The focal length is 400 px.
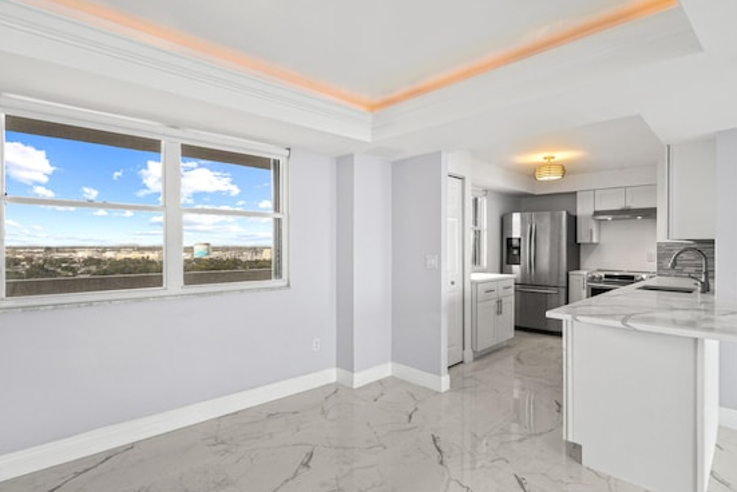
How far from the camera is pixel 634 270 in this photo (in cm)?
615

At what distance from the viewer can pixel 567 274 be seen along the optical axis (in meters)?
6.13

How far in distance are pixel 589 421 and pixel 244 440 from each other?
2.27 m

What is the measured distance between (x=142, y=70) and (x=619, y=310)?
10.2 feet

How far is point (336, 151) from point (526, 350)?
11.5 feet

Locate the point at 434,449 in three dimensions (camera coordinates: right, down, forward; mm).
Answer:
(438, 1359, 2638)

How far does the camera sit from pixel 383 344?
4114mm

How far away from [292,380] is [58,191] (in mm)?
2298

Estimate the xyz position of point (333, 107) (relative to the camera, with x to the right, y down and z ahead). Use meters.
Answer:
(-0.27, -1.06, 3.15)

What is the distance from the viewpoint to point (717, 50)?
6.00 ft

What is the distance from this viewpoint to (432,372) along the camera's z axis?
12.5 ft

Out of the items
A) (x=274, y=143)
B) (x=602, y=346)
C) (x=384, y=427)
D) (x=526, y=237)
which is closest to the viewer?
(x=602, y=346)

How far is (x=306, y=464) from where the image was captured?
8.14ft

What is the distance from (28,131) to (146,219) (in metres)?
0.83

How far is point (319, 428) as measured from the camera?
2.99 m

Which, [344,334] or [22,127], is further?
[344,334]

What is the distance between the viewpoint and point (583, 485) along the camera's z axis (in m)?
2.20

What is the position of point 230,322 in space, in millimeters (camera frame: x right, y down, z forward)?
(-1136, 639, 3345)

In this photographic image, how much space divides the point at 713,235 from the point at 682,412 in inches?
74.5

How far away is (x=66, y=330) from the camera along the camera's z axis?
260 cm

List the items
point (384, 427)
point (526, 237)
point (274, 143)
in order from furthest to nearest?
point (526, 237), point (274, 143), point (384, 427)

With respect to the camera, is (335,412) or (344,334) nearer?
(335,412)
